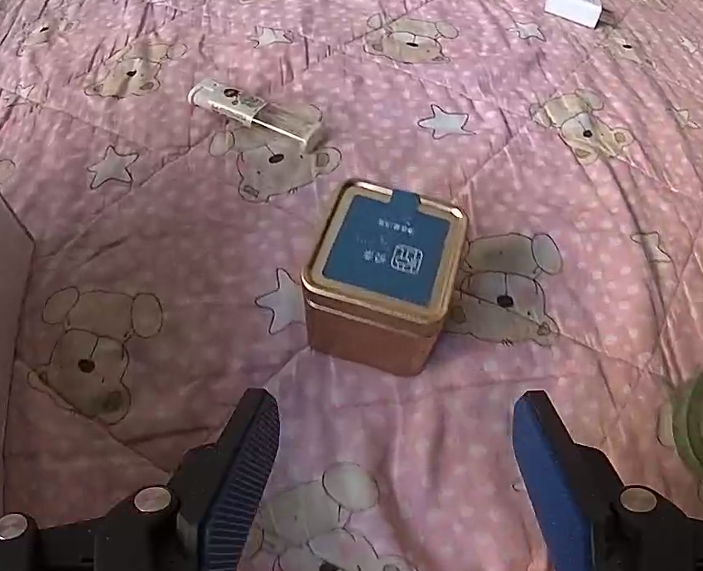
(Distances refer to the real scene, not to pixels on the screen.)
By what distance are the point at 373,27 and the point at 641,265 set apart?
223 mm

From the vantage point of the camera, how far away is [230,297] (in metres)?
0.20

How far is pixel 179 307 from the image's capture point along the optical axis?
0.20 m

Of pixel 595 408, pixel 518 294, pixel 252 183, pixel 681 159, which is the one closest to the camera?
pixel 595 408

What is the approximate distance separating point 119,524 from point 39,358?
0.15m

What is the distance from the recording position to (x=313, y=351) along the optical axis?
195mm

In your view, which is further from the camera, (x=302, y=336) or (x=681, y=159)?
(x=681, y=159)

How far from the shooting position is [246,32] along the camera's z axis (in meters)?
0.30

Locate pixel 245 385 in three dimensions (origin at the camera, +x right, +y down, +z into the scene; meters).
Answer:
(-0.040, 0.038, 0.187)

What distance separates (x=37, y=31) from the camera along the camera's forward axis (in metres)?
0.31

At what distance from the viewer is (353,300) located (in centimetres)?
15.6

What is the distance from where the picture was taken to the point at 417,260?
0.16m

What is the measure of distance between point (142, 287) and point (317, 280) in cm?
9.2

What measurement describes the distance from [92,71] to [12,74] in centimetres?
7.6

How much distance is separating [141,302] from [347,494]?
114 mm

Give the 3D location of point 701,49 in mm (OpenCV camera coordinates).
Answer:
(309, -211, 337)

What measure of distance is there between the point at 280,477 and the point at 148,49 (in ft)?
0.90

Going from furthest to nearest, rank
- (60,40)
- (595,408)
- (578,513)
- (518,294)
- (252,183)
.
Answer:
(60,40) → (252,183) → (518,294) → (595,408) → (578,513)

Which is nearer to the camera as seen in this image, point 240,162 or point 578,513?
point 578,513

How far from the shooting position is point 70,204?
226 mm

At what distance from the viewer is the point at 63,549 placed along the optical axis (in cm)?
6.8

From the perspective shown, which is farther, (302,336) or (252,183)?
(252,183)

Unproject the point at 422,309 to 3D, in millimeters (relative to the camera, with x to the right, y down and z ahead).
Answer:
(22, 7, 155)
